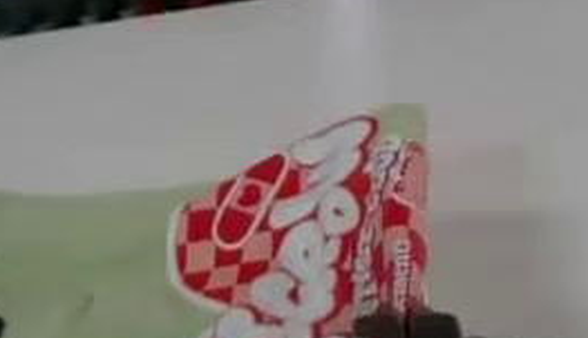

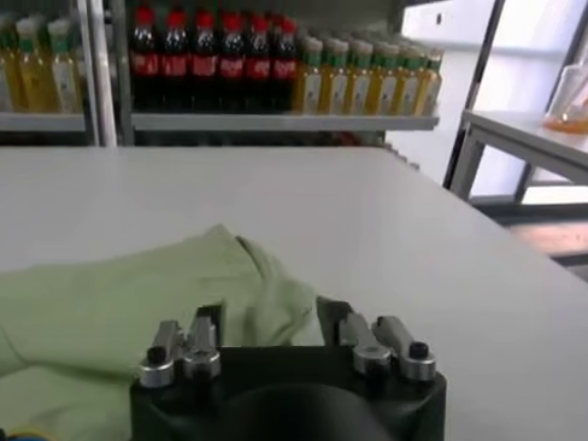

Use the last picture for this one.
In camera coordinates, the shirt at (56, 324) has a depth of 10 inches.
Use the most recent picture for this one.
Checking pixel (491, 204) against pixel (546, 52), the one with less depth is pixel (546, 52).
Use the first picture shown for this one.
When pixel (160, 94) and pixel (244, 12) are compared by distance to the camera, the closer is pixel (160, 94).
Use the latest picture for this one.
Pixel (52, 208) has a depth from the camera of 15 inches.
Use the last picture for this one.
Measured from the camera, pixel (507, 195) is 95 inches away.
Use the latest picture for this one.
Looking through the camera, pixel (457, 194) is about 45 inches away.
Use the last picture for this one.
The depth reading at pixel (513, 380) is 10 inches.
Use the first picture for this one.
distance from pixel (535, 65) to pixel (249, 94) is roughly 7 inches
